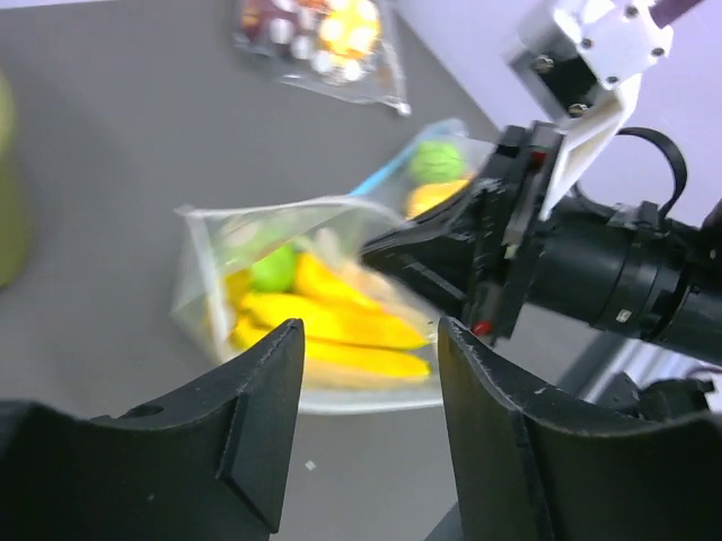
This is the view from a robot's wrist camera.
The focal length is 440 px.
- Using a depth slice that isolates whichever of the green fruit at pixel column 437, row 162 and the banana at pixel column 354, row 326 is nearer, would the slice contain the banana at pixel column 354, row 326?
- Yes.
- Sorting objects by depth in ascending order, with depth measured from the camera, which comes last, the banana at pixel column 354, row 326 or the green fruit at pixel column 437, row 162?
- The green fruit.
